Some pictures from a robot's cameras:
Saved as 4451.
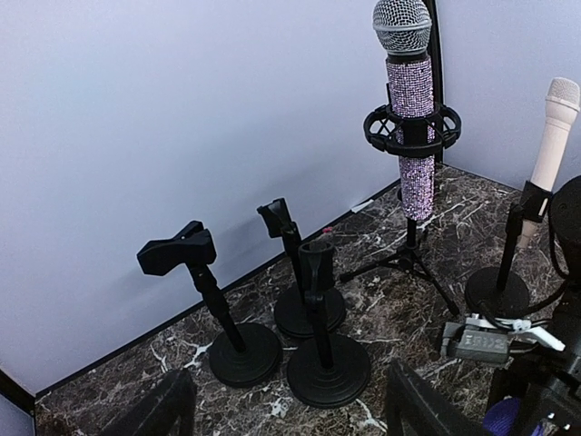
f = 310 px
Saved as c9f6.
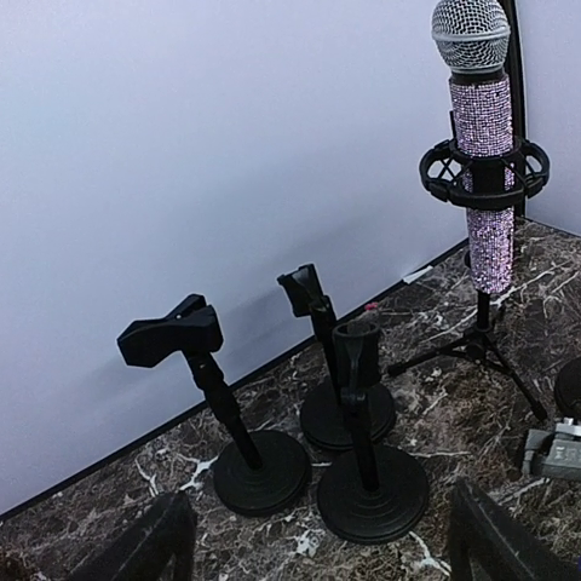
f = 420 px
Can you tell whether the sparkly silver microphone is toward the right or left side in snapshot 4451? right
